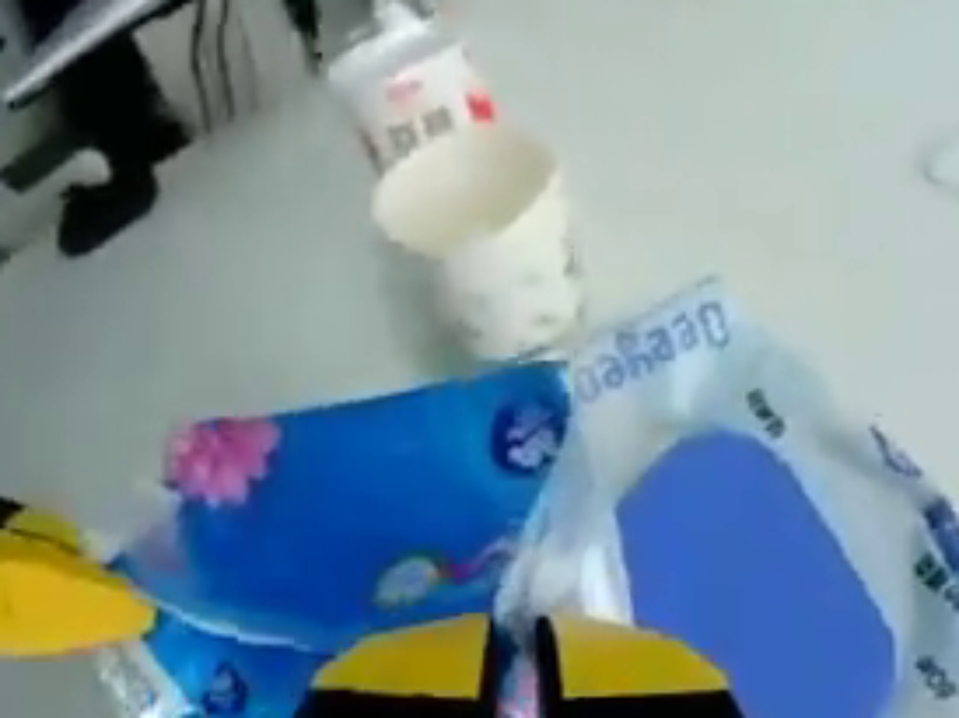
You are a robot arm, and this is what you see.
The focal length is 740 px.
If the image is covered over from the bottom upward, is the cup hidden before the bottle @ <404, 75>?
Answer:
yes
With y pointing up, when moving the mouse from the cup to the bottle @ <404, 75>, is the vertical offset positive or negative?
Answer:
positive
